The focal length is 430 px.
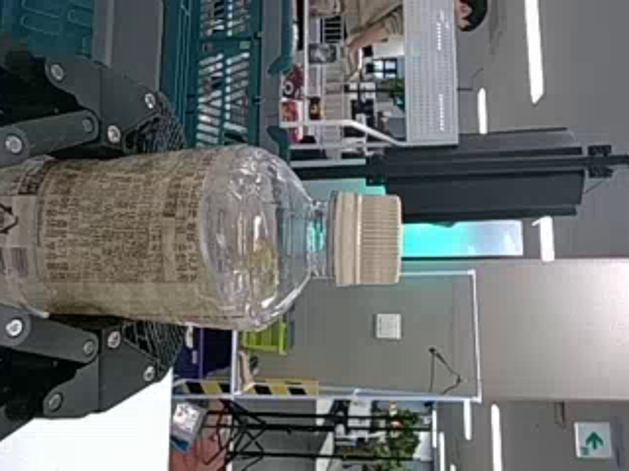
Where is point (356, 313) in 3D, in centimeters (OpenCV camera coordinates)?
(22.6, 41.0, 225.2)

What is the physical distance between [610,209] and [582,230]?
423mm

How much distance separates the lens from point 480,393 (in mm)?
2034

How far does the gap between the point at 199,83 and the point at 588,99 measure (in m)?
3.541

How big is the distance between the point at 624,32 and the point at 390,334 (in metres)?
2.661

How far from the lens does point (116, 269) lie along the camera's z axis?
13.0 cm

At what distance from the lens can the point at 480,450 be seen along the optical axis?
3.892 metres

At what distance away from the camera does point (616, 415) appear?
2.689m

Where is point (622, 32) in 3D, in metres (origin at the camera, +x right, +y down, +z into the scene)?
(2.137, -1.416, 2.804)

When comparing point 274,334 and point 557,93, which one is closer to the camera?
point 274,334

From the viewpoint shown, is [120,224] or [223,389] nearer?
[120,224]

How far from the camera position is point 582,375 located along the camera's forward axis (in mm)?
2000

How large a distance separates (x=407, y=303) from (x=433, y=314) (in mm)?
143

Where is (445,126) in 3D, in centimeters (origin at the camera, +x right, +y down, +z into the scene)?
(49.5, -41.3, 158.3)

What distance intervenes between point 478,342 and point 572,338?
1.510 ft

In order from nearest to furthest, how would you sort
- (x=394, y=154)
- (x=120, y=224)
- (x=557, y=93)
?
(x=120, y=224) → (x=394, y=154) → (x=557, y=93)

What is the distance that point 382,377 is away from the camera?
86.06 inches

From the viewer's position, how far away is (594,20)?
314.8 centimetres

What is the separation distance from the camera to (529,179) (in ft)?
4.902

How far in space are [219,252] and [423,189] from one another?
1521mm

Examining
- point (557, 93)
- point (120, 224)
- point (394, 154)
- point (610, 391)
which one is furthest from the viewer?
point (557, 93)

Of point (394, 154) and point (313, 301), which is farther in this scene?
point (313, 301)

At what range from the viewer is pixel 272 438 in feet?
12.817
